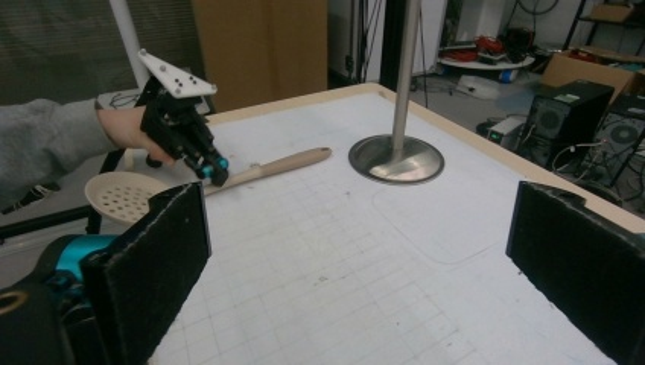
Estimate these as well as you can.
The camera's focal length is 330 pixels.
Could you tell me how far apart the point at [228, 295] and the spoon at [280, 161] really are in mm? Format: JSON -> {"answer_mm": 220}
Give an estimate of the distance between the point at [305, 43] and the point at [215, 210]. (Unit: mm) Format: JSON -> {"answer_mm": 1815}
